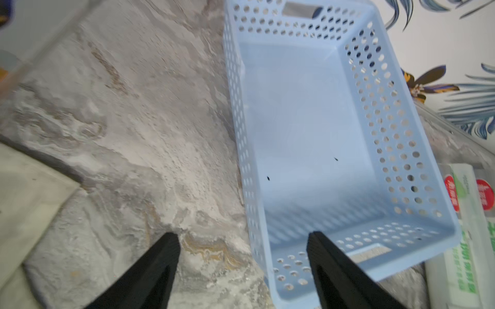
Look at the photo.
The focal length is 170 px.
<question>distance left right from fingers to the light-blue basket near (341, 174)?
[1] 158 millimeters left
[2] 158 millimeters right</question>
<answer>[2]</answer>
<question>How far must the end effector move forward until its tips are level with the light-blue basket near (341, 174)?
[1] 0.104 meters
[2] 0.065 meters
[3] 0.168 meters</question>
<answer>[3]</answer>
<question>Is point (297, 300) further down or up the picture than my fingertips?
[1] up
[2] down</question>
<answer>[2]</answer>
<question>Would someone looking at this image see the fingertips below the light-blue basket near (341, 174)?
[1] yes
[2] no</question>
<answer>[1]</answer>
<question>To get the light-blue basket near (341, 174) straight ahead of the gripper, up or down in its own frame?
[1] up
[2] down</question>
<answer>[2]</answer>
